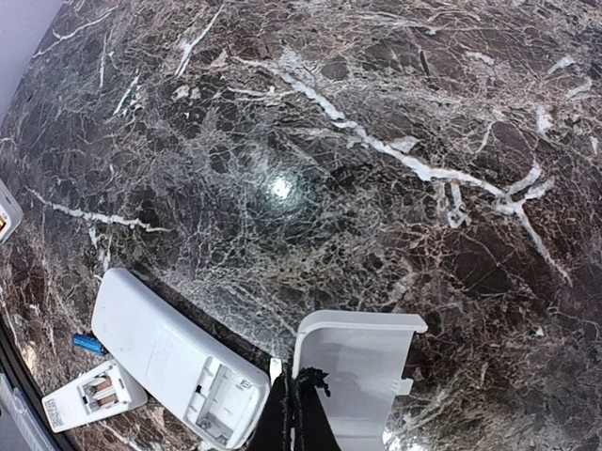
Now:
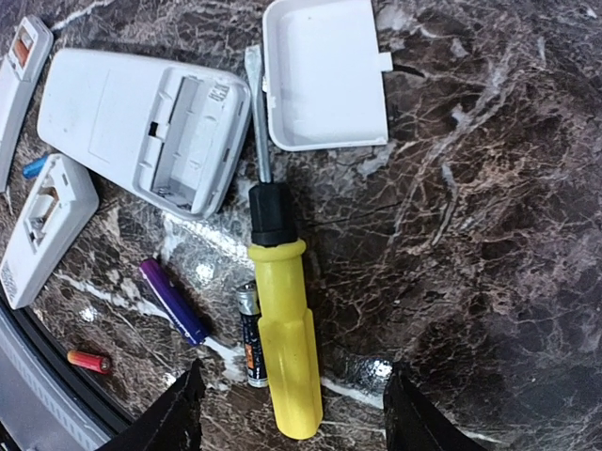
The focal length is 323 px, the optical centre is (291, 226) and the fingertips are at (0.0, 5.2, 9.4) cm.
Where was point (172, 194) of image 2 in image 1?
[210, 425]
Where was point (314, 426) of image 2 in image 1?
out of view
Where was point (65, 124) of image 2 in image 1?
[121, 345]
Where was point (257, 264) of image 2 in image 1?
out of view
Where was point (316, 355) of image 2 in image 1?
out of view
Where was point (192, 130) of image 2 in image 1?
[226, 389]
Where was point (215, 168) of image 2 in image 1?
[245, 427]
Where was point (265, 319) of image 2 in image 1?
out of view
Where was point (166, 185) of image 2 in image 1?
[205, 416]
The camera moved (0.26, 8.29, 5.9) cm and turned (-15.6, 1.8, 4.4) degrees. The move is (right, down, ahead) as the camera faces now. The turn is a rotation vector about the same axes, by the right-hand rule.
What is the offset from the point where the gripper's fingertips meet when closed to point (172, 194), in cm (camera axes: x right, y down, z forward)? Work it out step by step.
Same point in image 1: (210, 425)
Lens distortion: too large to triangulate
Estimated depth ≈ 11.6 cm
Right of the camera ≈ -4.5 cm
Down from the camera ≈ -1.2 cm
Offset = (right, down, depth) - fingertips = (-4.5, -1.2, 11.6) - (0.0, 5.2, 9.4) = (-4.5, -6.4, 2.2) cm
Between the fingers? no
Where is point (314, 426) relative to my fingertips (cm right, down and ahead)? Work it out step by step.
Same point in image 1: out of view, so can't triangulate
Estimated depth ≈ 10.7 cm
Right of the camera ≈ 0.9 cm
Down from the camera ≈ 7.7 cm
Offset = (right, down, depth) - fingertips = (0.9, 7.7, 10.7) - (0.0, 5.2, 9.4) = (0.9, 2.5, 1.3) cm
Between the fingers? no
